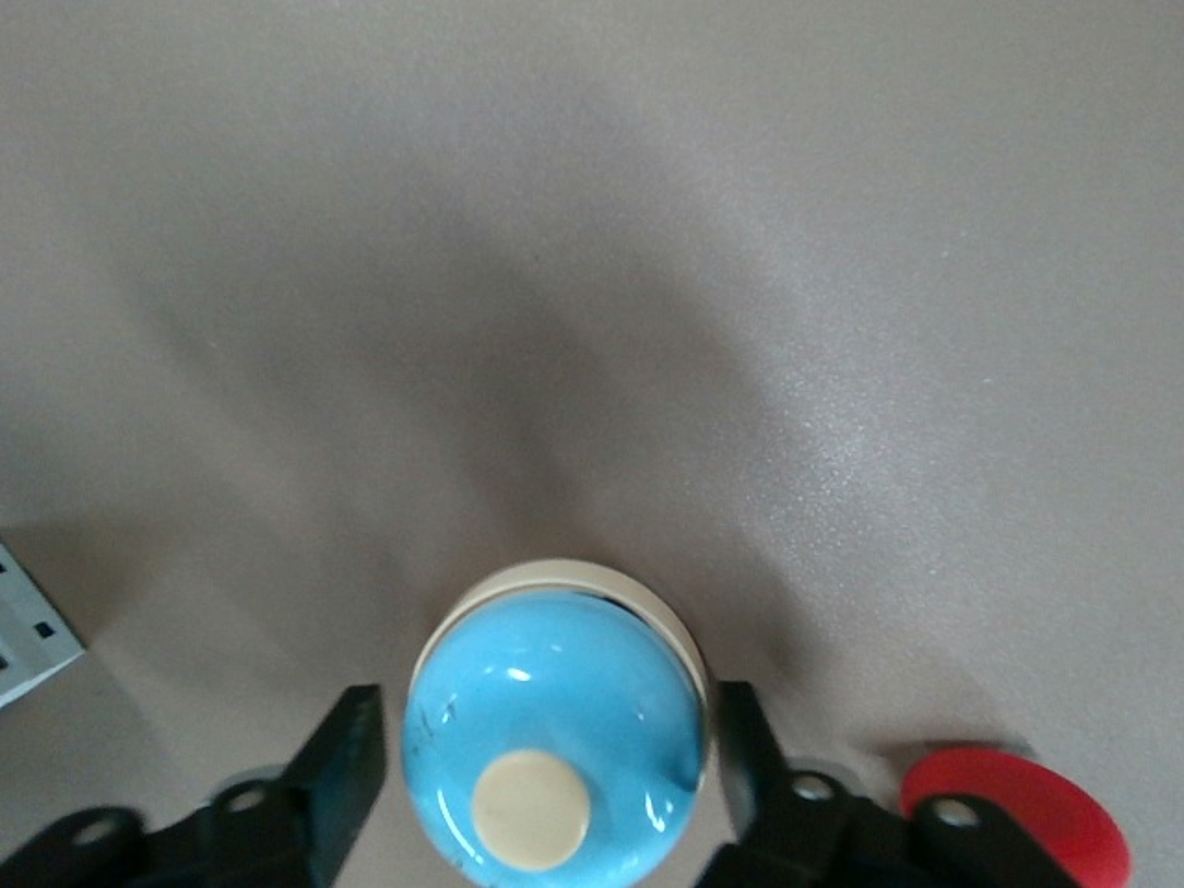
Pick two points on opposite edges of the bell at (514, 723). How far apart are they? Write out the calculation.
True size ≈ 5.8 cm
Edge pixels: (404, 723), (713, 723)
Size in the image = 713 − 404 = 309 px
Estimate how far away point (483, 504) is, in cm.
15.2
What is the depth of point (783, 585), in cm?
15.1
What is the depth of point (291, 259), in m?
0.147
